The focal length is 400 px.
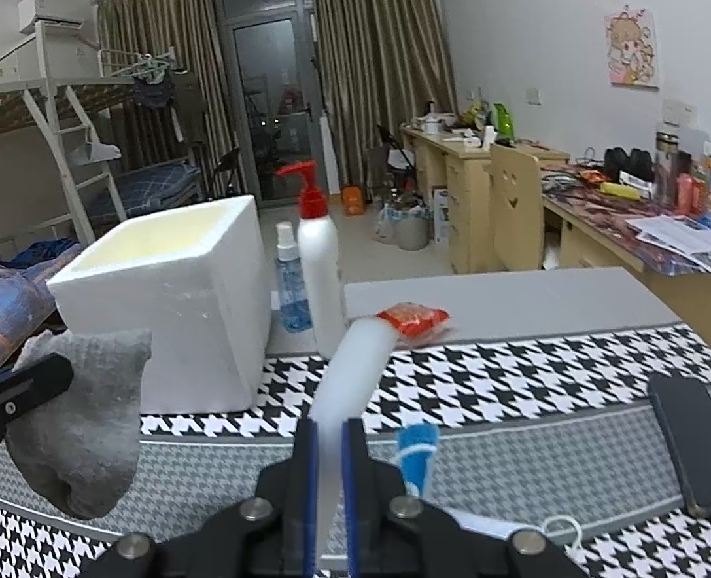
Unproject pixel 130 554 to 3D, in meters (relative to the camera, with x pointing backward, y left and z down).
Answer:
(-0.054, 0.042, 0.049)

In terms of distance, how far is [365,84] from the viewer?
3381mm

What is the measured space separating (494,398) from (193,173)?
3655 mm

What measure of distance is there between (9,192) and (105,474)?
3.096 m

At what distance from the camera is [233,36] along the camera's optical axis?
325.4 cm

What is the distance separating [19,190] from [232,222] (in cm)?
301.0

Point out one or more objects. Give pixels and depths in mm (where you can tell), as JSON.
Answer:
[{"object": "white foam tube", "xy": [350, 368], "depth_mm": 133}, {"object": "phone", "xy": [697, 447]}]

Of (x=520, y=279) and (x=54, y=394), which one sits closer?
(x=54, y=394)

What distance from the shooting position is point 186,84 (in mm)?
3008

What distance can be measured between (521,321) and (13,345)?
1508 mm

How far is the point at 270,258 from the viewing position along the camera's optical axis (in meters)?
2.760

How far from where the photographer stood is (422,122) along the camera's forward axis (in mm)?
2835

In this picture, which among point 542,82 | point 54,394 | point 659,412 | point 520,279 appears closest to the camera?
point 54,394

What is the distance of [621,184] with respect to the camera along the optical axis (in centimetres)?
100.0

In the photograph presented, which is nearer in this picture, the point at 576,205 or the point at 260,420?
the point at 260,420

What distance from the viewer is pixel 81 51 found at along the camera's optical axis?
2729 millimetres

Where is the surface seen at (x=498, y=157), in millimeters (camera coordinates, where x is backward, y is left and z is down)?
(-1191, -463, -429)

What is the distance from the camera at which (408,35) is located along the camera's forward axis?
3192 mm
